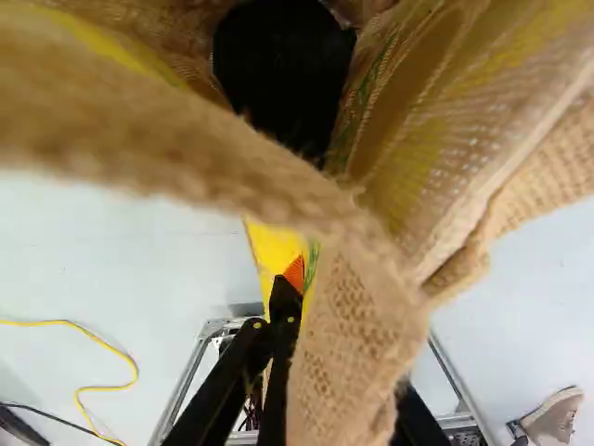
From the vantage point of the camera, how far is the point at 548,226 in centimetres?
52.8

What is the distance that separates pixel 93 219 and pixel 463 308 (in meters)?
1.008

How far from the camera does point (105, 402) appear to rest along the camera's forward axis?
0.883m

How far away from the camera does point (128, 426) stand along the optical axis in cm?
96.7

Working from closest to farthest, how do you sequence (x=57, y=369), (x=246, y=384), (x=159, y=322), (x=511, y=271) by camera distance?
(x=246, y=384) < (x=511, y=271) < (x=159, y=322) < (x=57, y=369)

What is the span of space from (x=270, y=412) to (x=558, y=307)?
0.969 meters

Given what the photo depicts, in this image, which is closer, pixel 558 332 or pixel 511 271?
pixel 511 271

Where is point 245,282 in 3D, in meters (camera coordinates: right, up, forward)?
(-0.164, -0.134, 0.604)

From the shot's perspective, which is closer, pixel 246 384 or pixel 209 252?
pixel 246 384

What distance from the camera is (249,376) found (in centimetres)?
12.0

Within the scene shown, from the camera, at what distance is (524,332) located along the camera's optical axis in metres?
0.694

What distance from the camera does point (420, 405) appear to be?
0.087 meters

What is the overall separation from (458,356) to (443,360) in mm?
442

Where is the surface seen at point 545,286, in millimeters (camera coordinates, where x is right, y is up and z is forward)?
(677, -152, 613)

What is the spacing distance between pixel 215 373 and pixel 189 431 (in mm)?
23

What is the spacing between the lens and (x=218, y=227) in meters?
0.528

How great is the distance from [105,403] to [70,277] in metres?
0.668

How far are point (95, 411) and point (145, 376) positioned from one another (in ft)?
1.379

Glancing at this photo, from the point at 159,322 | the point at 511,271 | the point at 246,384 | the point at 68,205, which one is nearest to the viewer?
the point at 246,384

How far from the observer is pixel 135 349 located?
2.406 feet

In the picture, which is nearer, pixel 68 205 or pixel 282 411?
pixel 282 411

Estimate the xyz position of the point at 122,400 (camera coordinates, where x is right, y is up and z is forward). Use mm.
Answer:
(-740, -672, 871)

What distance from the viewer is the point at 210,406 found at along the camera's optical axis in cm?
8.6
